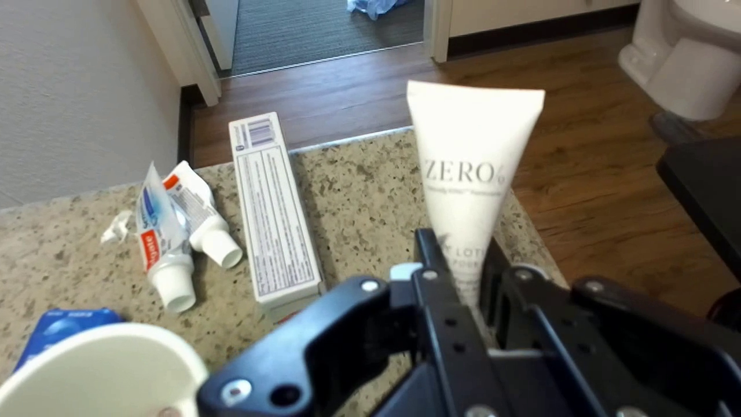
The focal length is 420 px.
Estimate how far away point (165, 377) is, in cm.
15.5
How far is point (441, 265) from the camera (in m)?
0.136
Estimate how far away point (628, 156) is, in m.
1.431
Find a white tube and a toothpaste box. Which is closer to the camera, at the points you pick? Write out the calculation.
White tube: pixel (474, 156), depth ≈ 14.0 cm
Toothpaste box: pixel (278, 214), depth ≈ 24.4 cm
Compare the depths: 14.0 < 24.4
Closer to the camera: white tube
